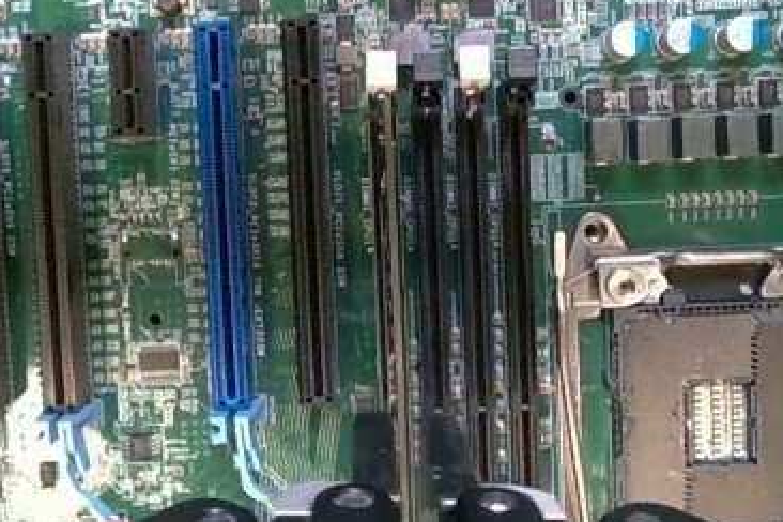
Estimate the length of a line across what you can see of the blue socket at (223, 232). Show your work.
Actual span: about 9.0 cm
Edge pixels: (212, 21), (234, 416)
Span in the image = sqrt((234 - 212)^2 + (416 - 21)^2) = 396 px
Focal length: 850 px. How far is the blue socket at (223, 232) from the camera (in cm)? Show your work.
Depth = focal length * actual span / span in the image = 850 * 9.0 / 396 = 19.3 cm
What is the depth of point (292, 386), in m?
0.203
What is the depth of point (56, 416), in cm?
19.3
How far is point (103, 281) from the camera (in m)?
0.204
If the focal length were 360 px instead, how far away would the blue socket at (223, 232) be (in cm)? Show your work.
Depth = focal length * actual span / span in the image = 360 * 9.0 / 396 = 8.2 cm
